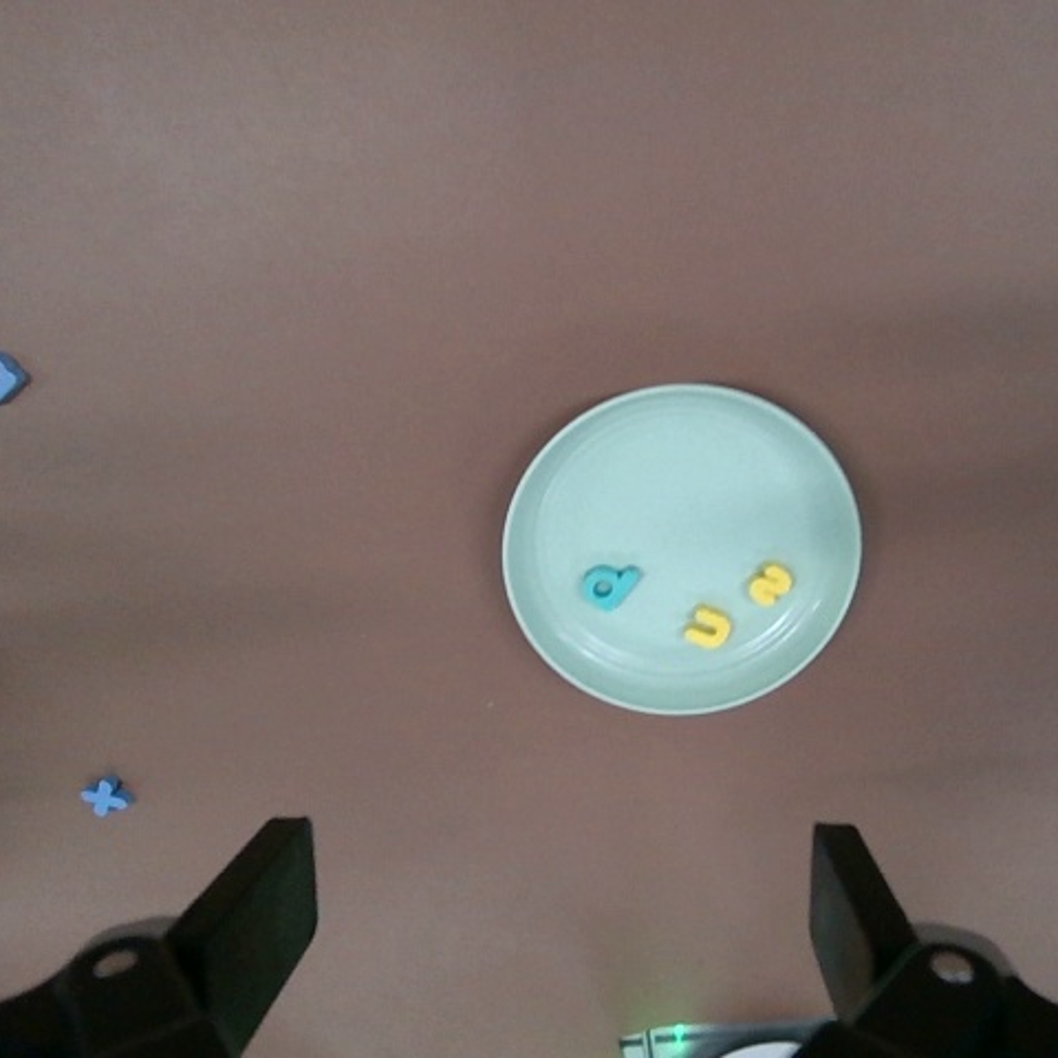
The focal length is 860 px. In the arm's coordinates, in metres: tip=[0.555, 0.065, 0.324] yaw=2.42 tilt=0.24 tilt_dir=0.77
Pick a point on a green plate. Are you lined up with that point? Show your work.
Green plate: pixel (666, 474)
Where the gripper would land: (612, 434)
Offset right in the image ~ 0.030 m
Offset up in the image ~ -0.024 m
Image right, in the arm's axes = (cos(yaw), sin(yaw)) = (cos(2.42), sin(2.42)) = (-0.751, 0.661)
Image up, in the arm's axes = (-sin(yaw), cos(yaw)) = (-0.661, -0.751)
Move = offset right * image right + offset up * image up = 0.030 * (-0.751, 0.661) + (-0.024) * (-0.661, -0.751) = (-0.007, 0.038) m
Target = tip + move = (0.555, 0.065) + (-0.007, 0.038) = (0.548, 0.103) m
Distance to move = sqrt((-0.007)**2 + 0.038**2) = 0.039 m
Lined up (within 0.02 m)? 0.039 >= 0.02, so no
